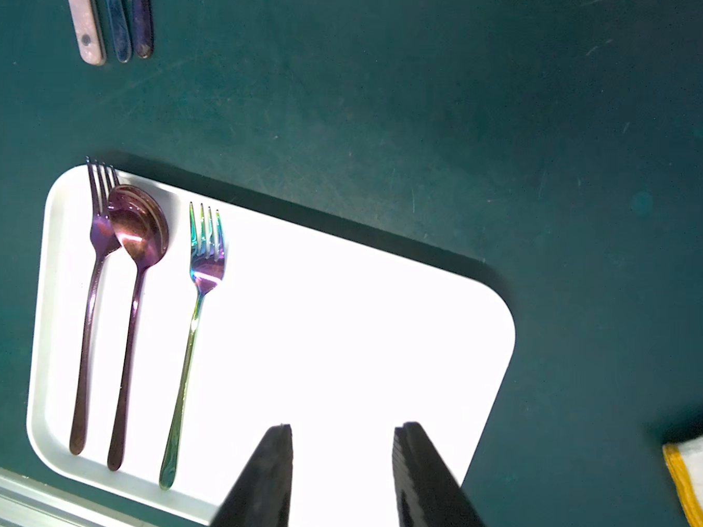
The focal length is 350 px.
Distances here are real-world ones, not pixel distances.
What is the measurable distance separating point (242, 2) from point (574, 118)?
0.21m

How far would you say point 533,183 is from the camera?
0.22m

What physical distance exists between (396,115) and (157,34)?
0.503 feet

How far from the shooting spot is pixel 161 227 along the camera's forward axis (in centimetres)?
21.4

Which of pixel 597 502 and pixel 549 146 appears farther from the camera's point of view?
pixel 597 502

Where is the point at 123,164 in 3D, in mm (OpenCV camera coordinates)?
(-150, -61, 221)

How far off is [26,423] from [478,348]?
0.33 metres

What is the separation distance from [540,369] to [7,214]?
0.38 meters

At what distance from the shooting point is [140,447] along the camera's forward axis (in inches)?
10.20

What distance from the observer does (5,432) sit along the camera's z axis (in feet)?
0.86

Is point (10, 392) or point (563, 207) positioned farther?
point (10, 392)

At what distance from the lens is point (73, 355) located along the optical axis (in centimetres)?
24.7

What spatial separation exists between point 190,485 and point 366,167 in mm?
256

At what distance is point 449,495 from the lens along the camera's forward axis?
0.233 feet

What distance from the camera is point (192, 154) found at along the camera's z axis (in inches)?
8.63

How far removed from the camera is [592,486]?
0.835ft

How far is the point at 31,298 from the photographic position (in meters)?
0.24

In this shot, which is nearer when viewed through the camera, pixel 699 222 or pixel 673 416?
pixel 699 222

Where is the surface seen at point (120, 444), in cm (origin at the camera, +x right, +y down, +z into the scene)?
(-17.5, 12.7, 25.7)

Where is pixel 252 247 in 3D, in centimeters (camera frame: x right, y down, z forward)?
(-6.5, -1.0, 22.7)

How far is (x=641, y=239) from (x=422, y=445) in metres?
0.22
